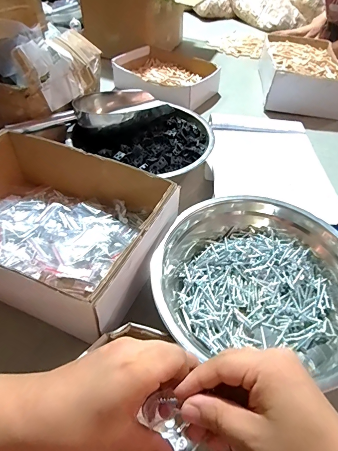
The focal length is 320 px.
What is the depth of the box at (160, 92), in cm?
83.9
